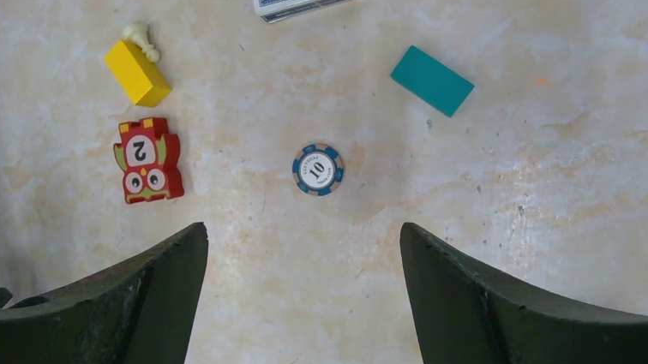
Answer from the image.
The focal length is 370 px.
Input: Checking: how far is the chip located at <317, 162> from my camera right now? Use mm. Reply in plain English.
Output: Looking through the camera, the chip located at <317, 162> is about 284 mm away.
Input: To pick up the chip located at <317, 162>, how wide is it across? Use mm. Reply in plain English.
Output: A gripper closing on the chip located at <317, 162> needs an opening of about 38 mm.
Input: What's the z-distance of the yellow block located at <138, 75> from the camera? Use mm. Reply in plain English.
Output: Along the camera's viewing axis, the yellow block located at <138, 75> is 296 mm out.
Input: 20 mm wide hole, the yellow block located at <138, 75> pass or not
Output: No.
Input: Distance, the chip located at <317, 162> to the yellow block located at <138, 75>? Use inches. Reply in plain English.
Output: The yellow block located at <138, 75> lies at a distance from the chip located at <317, 162> of about 6.3 in.
